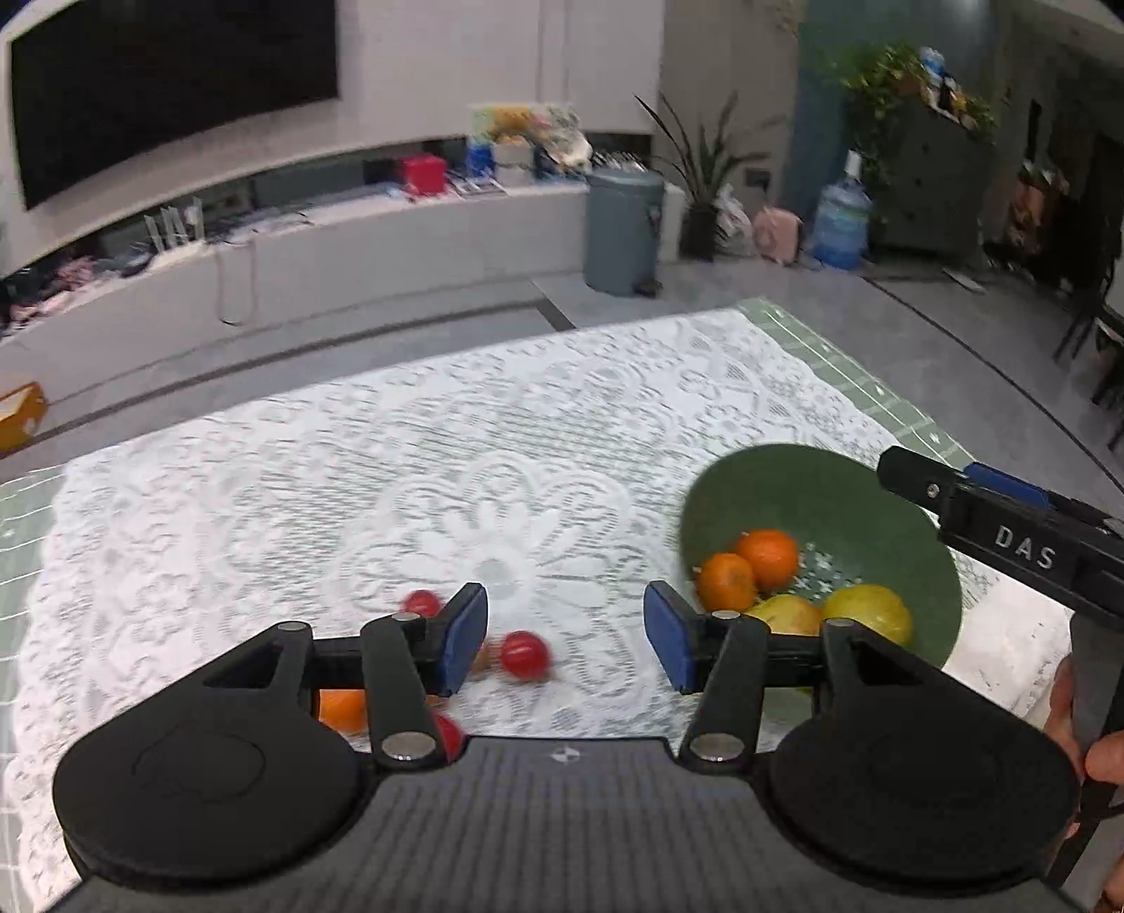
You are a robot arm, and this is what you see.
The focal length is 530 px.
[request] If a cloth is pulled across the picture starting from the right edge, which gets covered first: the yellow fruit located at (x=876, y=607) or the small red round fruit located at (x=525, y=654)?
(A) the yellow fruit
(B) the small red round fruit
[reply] A
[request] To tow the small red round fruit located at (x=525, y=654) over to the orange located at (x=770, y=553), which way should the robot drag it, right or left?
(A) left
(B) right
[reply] B
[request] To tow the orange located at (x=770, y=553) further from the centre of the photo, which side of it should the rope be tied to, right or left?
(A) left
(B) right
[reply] B
